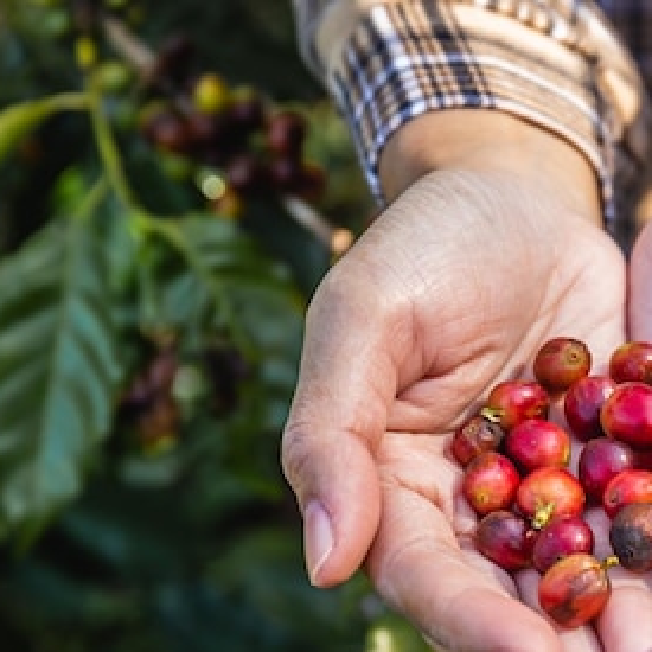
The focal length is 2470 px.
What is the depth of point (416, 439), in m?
0.66
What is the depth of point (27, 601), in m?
1.01
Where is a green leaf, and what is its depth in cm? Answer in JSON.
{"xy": [43, 366], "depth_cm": 76.5}
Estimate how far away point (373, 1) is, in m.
0.72
